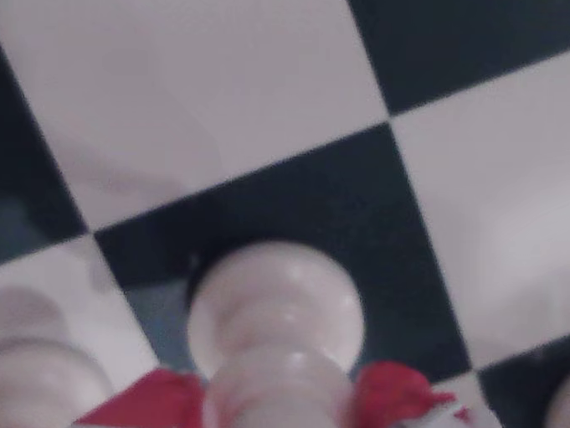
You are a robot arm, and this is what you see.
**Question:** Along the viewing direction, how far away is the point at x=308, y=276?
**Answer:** In camera coordinates, the point at x=308, y=276 has a depth of 11.7 cm.

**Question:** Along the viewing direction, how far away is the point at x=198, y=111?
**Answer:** In camera coordinates, the point at x=198, y=111 has a depth of 11.4 cm.

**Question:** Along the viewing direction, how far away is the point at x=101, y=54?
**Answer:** In camera coordinates, the point at x=101, y=54 has a depth of 11.0 cm.

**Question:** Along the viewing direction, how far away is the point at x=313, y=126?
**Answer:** In camera coordinates, the point at x=313, y=126 has a depth of 11.5 cm.

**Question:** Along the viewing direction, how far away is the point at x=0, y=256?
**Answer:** In camera coordinates, the point at x=0, y=256 has a depth of 12.0 cm.

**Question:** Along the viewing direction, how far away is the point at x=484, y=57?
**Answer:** In camera coordinates, the point at x=484, y=57 has a depth of 11.3 cm.

